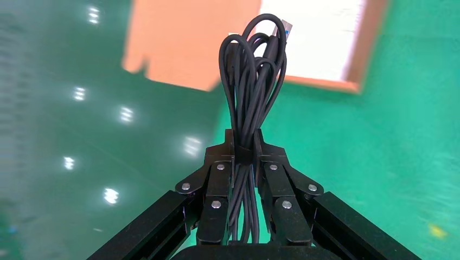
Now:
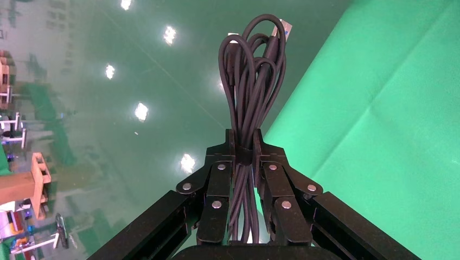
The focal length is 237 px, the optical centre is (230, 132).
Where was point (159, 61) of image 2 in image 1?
[85, 175]
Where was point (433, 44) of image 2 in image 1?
[288, 136]
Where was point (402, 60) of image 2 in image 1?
hidden
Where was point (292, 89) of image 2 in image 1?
hidden
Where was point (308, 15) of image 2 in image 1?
[194, 122]
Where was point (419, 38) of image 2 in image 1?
[278, 132]
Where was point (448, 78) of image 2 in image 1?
[308, 162]
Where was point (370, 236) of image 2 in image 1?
on the gripper
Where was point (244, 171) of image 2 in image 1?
moved
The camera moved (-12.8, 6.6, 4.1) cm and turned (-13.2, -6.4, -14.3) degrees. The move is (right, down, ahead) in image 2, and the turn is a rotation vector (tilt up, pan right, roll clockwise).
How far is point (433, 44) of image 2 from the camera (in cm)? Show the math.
Match in image 1: (288, 136)
Lens distortion: small
Without the rotation = (288, 136) rotated by (13.2, 6.4, 14.3) degrees = (322, 99)
Shift in x = 322 - 433 = -111 px
Pixels from centre = 322 - 230 = 92 px
Depth = (focal length × move right - pixels from centre × move ahead) / shift = (237 × (-12.8) - 92 × 4.1) / (-111) = (-3033.6 - 377.2) / (-111) = -3410.8 / (-111) = 30.7 cm
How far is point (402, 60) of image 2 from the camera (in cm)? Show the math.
Match in image 1: hidden, so can't triangulate
Estimated depth ≈ 32.3 cm
